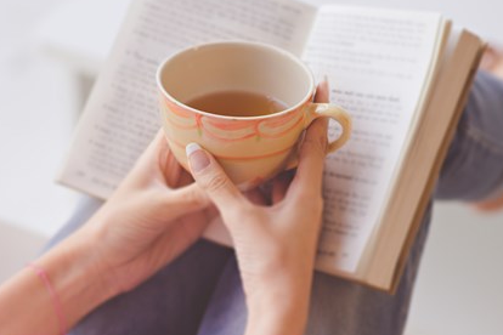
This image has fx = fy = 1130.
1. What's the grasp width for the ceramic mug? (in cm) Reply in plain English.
The real-world width of the ceramic mug is close to 7.7cm.
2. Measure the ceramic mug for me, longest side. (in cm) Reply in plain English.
The object referred to as the ceramic mug is roughly 11.7cm long.
